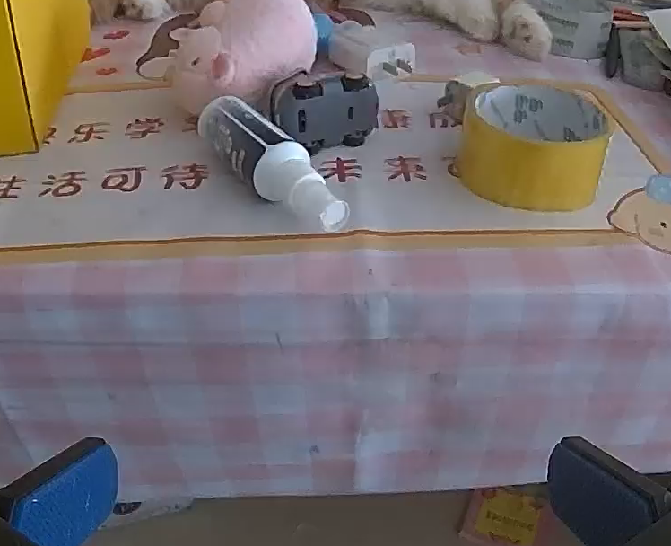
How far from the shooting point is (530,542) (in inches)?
37.69

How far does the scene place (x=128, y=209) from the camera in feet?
1.112

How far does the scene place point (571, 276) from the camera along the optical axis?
30.7cm

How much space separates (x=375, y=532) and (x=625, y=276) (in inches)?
31.03

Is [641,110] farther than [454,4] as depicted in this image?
No

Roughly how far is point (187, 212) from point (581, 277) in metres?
0.198

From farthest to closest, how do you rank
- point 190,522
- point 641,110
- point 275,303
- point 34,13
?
point 190,522 → point 641,110 → point 34,13 → point 275,303

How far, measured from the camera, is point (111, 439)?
1.165 ft

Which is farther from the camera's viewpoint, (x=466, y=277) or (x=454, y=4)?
(x=454, y=4)

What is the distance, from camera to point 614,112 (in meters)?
0.450

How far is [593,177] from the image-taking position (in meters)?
0.341

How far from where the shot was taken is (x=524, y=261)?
1.029 ft

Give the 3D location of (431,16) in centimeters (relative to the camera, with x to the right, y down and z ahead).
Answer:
(8.8, -23.5, 58.0)

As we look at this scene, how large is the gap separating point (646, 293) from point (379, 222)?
138 mm

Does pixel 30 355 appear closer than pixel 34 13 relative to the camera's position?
Yes

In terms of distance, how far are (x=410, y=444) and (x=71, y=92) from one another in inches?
13.31

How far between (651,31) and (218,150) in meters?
0.430

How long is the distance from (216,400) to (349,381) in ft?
0.226

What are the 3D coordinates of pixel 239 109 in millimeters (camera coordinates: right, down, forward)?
(-52, -89, 356)

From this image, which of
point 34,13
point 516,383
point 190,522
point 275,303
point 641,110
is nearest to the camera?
point 275,303

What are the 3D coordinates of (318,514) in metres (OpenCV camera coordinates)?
(-0.027, 0.377, 1.006)

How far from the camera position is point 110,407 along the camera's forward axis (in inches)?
13.27

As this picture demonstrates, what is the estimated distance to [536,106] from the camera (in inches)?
15.20
